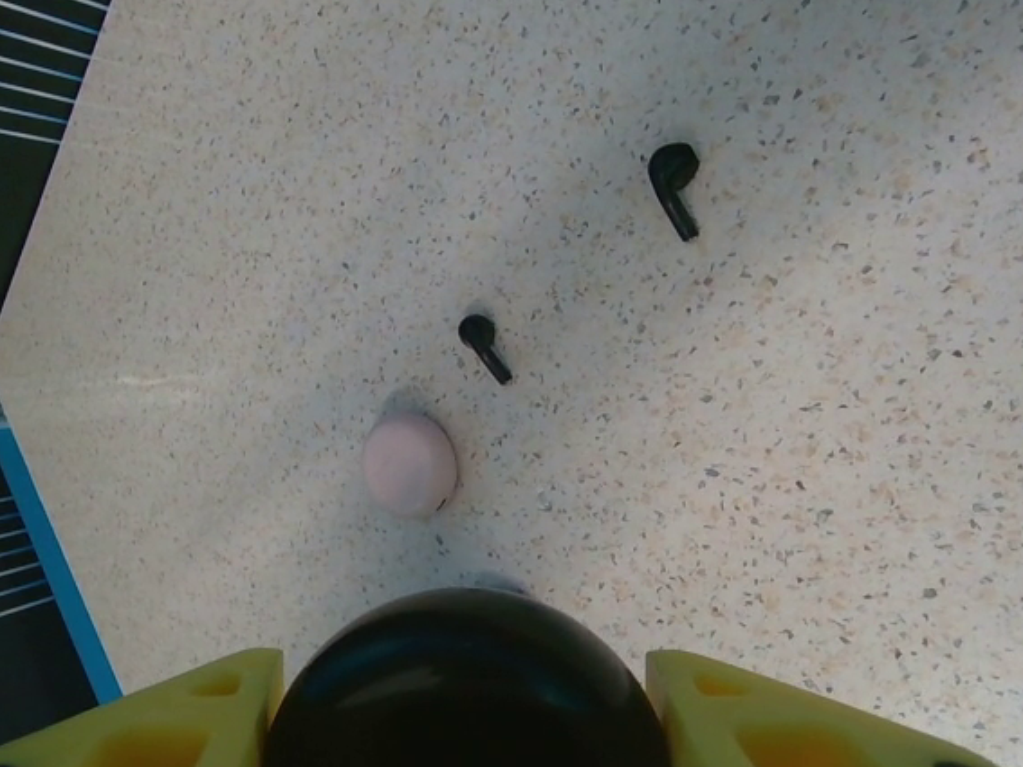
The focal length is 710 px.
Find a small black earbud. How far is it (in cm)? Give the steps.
Location: (672, 168)
Edges: (672, 222), (674, 143)
Apparent size = √((674 − 672)² + (222 − 143)²) = 79 px
Real size ≈ 2.6 cm
Distance = focal length × real size ÷ apparent size = 710 × 2.6 ÷ 79 = 23.4 cm
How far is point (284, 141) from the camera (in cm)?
36.5
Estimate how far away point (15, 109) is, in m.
0.479
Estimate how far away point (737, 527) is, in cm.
24.9
